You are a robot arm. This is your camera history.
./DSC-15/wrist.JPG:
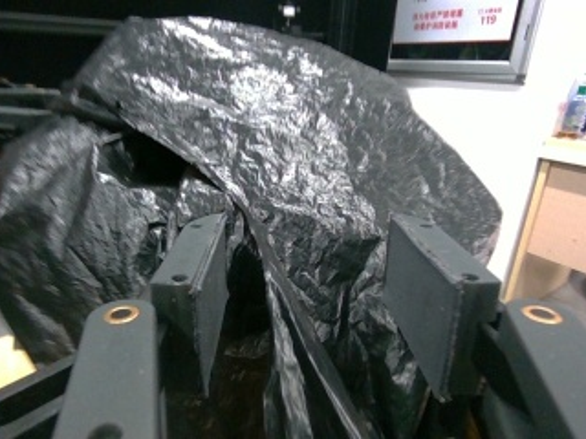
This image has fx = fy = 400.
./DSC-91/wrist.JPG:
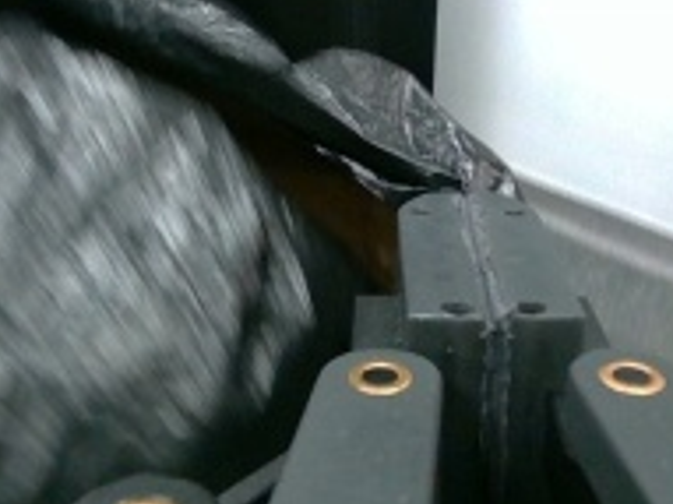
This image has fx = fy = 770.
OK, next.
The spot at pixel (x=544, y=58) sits 66 inches from the camera.
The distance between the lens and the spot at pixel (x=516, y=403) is 3 inches.
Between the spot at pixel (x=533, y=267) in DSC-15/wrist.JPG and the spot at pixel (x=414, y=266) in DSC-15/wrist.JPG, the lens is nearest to the spot at pixel (x=414, y=266) in DSC-15/wrist.JPG.
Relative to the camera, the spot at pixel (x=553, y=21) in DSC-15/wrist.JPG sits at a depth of 51 inches.
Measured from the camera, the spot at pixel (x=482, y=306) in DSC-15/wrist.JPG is 3 inches away.
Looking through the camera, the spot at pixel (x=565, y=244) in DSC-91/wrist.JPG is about 69 inches away.
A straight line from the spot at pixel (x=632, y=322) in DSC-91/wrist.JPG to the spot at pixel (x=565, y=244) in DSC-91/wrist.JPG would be 12 inches long.
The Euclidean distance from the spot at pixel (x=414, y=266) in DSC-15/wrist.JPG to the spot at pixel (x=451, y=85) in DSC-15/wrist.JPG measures 67 inches.
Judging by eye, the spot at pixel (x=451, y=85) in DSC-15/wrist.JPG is 62 inches from the camera.
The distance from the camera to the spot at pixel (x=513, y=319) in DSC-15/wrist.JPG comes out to 3 inches.
